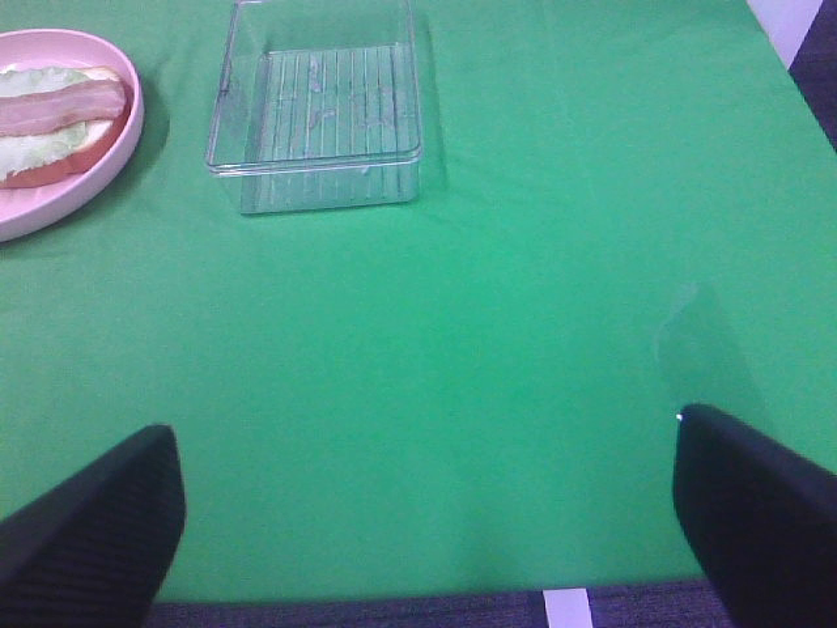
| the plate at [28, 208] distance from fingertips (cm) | 38.1 |
